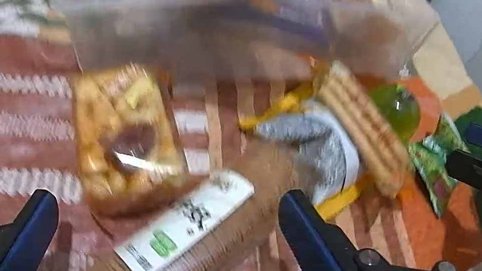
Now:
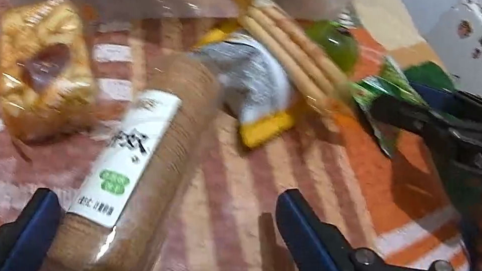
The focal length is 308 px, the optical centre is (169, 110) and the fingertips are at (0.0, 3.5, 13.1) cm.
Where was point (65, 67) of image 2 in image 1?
[151, 149]
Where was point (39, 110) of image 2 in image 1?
[127, 195]
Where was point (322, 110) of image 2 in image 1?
[389, 189]
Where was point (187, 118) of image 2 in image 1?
[255, 208]
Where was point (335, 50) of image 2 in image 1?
[399, 115]
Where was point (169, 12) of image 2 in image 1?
[242, 73]
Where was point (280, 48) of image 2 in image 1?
[354, 125]
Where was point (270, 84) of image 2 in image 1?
[342, 164]
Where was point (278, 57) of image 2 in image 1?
[351, 134]
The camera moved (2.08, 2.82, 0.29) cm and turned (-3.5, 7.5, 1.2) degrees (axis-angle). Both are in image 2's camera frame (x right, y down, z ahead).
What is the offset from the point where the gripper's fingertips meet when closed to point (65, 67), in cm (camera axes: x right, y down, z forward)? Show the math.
Same point in image 1: (151, 149)
Lens distortion: small
Without the rotation = (151, 149) rotated by (3.5, -7.5, -1.2) degrees = (111, 131)
Shift in y = 131 − 67 = 64 px
Pixels from centre = 131 − 110 = 21 px
Depth = (focal length × move down − pixels from centre × move ahead) / shift = (308 × 2.82 − 21 × 0.29) / 64 = (868.56 − 6.09) / 64 = 862.47 / 64 = 13.5 cm
Right of the camera ≈ -4.8 cm
Down from the camera ≈ -2.0 cm
From the fingertips = (right, down, depth) − fingertips = (-4.8, -2.0, 13.5) − (0.0, 3.5, 13.1) = (-4.8, -5.5, 0.4) cm
Is that point where the fingertips would close? no
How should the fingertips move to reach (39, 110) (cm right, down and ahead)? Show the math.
Same point in image 1: (127, 195)
Lens distortion: small
Without the rotation = (127, 195) rotated by (3.5, -7.5, -1.2) degrees = (88, 178)
Shift in y = 178 − 110 = 68 px
Pixels from centre = 178 − 110 = 68 px
Depth = (focal length × move down − pixels from centre × move ahead) / shift = (308 × 2.82 − 68 × 0.29) / 68 = (868.56 − 19.72) / 68 = 848.84 / 68 = 12.5 cm
Right of the camera ≈ -5.7 cm
Down from the camera ≈ 0.0 cm
From the fingertips = (right, down, depth) − fingertips = (-5.7, 0.0, 12.5) − (0.0, 3.5, 13.1) = (-5.7, -3.5, -0.6) cm
Is that point where the fingertips would close? no
